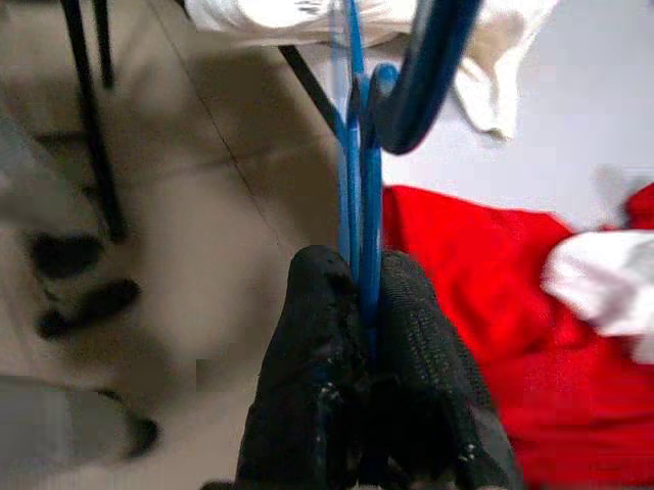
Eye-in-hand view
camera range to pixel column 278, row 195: 1003 mm
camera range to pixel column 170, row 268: 855 mm
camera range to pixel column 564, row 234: 283 mm
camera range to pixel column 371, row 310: 72 mm
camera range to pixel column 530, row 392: 222 mm
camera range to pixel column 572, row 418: 218 mm
